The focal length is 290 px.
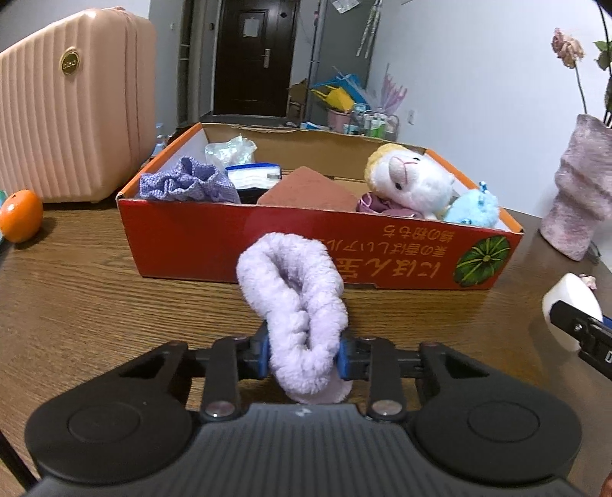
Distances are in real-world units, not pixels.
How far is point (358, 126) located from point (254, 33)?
120.54 inches

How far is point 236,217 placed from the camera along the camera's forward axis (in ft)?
0.557

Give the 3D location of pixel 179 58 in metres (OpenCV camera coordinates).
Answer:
(-1.414, -2.228, 2.439)

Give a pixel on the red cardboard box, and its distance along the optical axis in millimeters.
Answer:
(214, 244), 183 millimeters

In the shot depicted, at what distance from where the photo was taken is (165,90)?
2291 millimetres

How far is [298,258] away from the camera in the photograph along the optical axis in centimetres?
15.6

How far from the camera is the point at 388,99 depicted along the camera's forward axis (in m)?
1.814

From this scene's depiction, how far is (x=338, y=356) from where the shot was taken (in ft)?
0.375

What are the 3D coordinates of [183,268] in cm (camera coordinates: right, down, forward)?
(-8.9, 0.9, 19.7)

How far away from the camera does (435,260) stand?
208mm

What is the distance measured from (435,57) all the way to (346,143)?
1344 millimetres

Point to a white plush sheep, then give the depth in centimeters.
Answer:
(409, 183), 20.8 centimeters

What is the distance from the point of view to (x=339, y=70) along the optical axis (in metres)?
2.292

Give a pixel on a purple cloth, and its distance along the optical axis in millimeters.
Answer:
(184, 185), 153 millimeters

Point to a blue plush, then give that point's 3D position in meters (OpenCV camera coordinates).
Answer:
[474,208], at (0.136, -0.038, 0.199)

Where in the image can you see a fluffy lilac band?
[294,301]

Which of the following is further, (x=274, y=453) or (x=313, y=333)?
(x=313, y=333)

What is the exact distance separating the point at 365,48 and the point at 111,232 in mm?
2824

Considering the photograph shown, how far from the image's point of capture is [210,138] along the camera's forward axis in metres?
0.345

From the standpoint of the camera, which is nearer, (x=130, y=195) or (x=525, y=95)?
(x=130, y=195)

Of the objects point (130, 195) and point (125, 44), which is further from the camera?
point (125, 44)

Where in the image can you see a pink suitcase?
[72,103]

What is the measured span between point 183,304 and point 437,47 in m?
1.648
